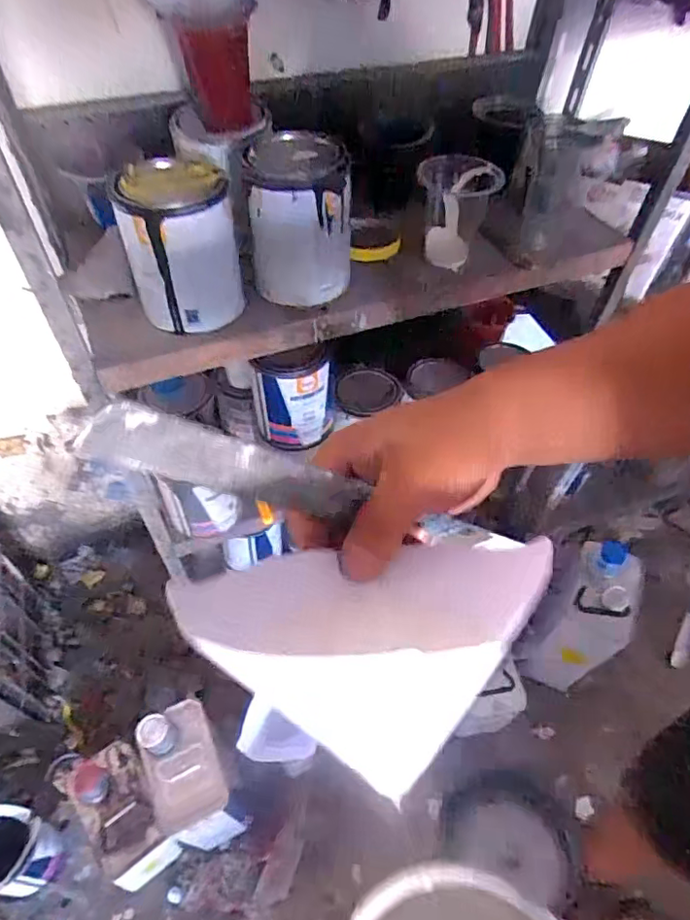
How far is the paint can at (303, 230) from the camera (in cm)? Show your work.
Edges: (294, 130), (302, 308)
True size ~ 17.8 cm
Size in the image = sqrt((302 - 294)**2 + (308 - 130)**2) = 178 px
Focal length ~ 550 px
Depth = focal length * true size / size in the image = 550 * 17.8 / 178 = 55.0 cm
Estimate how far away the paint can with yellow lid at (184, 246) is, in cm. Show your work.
Edges: (164, 156), (190, 334)
True size ~ 17.4 cm
Size in the image = sqrt((190 - 164)**2 + (334 - 156)**2) = 180 px
Depth = focal length * true size / size in the image = 550 * 17.4 / 180 = 53.2 cm
